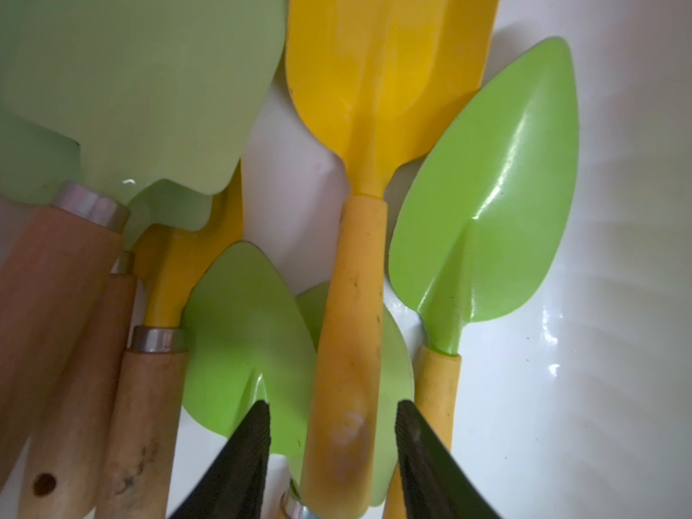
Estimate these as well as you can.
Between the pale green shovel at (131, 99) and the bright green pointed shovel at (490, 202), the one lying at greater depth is the bright green pointed shovel.
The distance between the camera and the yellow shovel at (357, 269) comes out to 9.9 cm.
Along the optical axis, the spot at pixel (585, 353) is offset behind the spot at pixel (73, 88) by 5.0 cm.
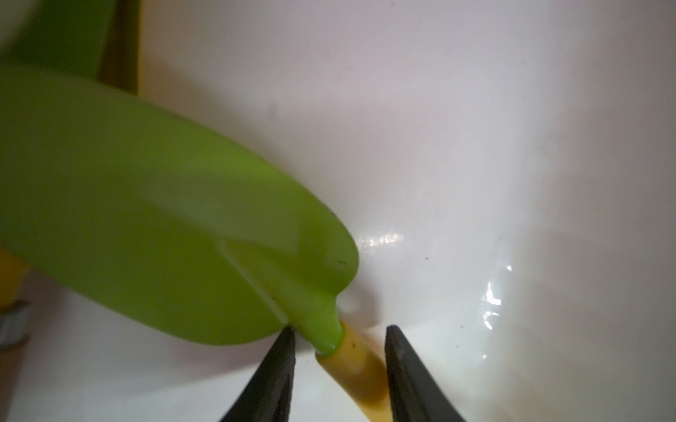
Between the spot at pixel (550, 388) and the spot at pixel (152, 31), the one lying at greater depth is the spot at pixel (550, 388).
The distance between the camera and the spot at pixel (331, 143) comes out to 7.6 cm.
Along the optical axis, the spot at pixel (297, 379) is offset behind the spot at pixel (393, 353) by 2.1 cm.
